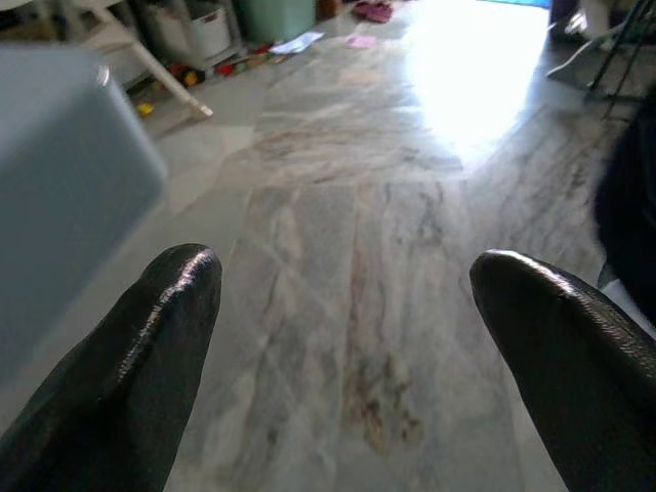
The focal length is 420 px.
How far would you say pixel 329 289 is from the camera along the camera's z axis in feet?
3.137

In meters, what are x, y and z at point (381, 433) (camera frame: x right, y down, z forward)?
(0.087, 0.335, 0.740)

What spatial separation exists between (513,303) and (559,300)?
0.015 metres

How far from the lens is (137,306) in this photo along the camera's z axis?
7.0 cm

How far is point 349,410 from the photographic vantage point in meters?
0.771

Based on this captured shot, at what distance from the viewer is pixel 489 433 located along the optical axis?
72.8 centimetres

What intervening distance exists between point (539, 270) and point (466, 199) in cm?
110.1

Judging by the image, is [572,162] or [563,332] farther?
[572,162]

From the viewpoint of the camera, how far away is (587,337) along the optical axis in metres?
0.066

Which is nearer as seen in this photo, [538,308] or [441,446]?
[538,308]

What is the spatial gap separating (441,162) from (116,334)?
1260mm

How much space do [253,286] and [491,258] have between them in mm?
914

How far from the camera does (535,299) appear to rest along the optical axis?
0.266 feet

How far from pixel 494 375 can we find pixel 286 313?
0.438 m

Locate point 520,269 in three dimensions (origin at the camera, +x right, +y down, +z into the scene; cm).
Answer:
(3.9, 0.5, 8.6)

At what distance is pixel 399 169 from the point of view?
1237 mm

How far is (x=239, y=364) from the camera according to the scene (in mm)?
849

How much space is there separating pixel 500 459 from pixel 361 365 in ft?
0.936

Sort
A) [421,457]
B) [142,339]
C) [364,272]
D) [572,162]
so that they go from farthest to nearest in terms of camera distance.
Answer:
[572,162] → [364,272] → [421,457] → [142,339]

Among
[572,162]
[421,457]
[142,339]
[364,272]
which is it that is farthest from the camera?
[572,162]

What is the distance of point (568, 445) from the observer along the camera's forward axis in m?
0.071

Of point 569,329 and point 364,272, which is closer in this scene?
point 569,329

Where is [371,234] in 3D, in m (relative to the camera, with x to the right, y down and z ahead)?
(0.099, -0.023, 1.065)
